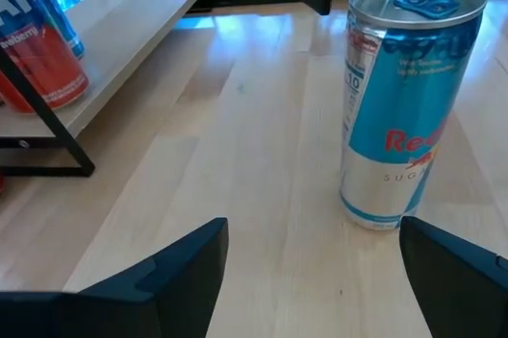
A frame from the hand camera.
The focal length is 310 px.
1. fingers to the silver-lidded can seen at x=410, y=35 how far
Approx. 82 mm.
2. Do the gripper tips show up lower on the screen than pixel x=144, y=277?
No.
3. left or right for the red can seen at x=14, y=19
Left.
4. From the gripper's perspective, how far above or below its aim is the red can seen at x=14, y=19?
Up by 84 mm.
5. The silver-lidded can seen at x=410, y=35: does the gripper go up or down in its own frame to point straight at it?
Up.
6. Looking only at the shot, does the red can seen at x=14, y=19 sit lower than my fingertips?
No.
